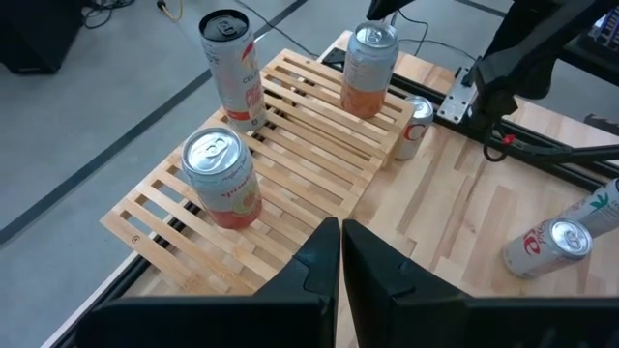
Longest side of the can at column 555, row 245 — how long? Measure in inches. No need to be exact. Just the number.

5

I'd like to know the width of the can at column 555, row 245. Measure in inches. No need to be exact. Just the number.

3

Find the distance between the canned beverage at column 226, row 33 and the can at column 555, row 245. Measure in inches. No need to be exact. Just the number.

20

